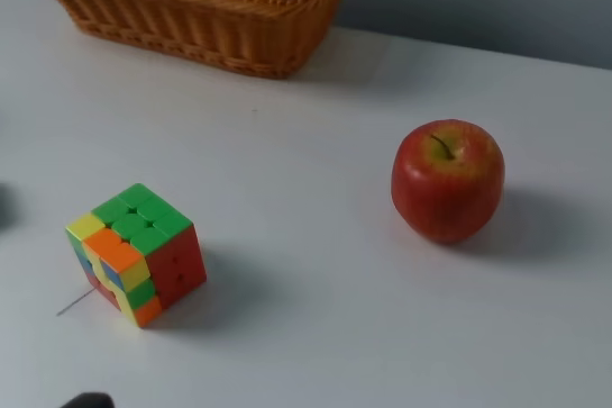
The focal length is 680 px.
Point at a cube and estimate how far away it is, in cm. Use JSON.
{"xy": [136, 245], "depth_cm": 40.9}
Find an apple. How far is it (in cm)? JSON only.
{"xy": [447, 174], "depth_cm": 44.6}
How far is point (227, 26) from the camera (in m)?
0.565
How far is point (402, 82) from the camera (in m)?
0.618
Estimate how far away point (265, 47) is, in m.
0.578
